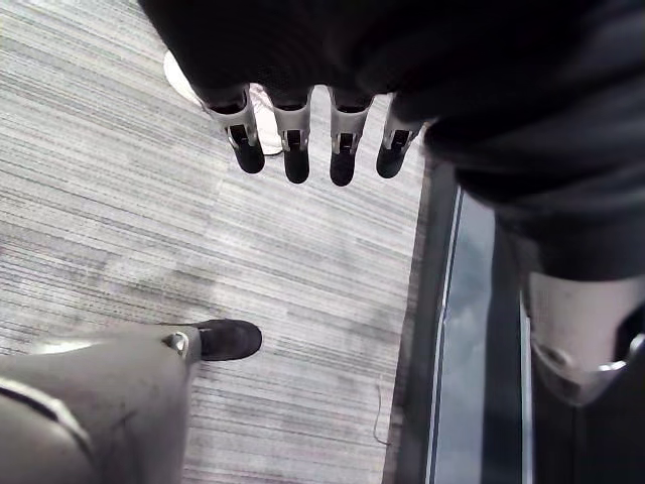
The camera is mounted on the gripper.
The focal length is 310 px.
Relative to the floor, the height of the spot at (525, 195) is 546 mm.
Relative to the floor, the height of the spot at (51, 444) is 442 mm.
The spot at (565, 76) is 567 mm above the floor.
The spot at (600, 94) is 568 mm above the floor.
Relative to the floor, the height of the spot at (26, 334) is 0 mm.
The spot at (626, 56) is 573 mm above the floor.
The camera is 596 mm above the floor.
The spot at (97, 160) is 0 mm above the floor.
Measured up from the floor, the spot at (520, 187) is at 547 mm.
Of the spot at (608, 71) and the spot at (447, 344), the spot at (608, 71) is higher.
